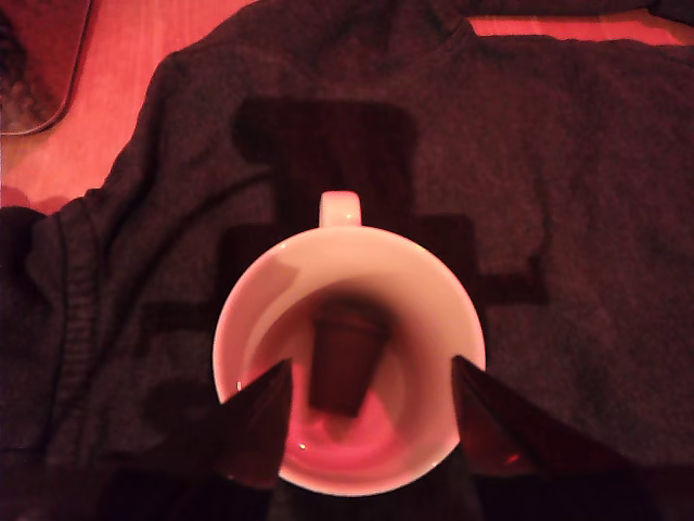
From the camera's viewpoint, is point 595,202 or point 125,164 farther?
point 595,202

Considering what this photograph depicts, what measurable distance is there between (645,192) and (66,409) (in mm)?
301

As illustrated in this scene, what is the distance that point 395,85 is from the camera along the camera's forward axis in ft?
0.914

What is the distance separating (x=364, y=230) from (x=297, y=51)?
0.142 meters

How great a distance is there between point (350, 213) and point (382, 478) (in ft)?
0.284

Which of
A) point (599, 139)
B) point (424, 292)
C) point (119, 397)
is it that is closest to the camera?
point (424, 292)

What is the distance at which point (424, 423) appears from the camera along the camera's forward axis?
0.168 m

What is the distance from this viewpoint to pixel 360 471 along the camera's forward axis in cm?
14.3

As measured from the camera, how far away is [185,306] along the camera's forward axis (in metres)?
0.217

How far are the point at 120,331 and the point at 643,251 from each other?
0.848ft

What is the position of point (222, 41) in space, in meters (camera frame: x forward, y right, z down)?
(0.249, -0.065, -0.113)

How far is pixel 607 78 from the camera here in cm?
29.9

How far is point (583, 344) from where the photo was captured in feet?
0.777

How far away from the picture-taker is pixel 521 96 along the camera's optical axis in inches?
11.43

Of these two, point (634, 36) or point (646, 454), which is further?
point (634, 36)

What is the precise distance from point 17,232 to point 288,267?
118 mm

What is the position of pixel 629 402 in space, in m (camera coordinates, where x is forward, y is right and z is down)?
(0.228, 0.129, 0.064)

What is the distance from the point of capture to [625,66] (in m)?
0.304

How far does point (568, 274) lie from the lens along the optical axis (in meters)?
0.251

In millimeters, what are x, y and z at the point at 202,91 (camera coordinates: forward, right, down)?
(247, -74, -87)

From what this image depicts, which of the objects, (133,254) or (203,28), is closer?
(133,254)

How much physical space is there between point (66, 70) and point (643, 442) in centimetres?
33.6

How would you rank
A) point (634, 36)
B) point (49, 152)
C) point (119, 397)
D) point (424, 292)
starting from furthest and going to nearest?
point (634, 36) > point (49, 152) > point (119, 397) > point (424, 292)
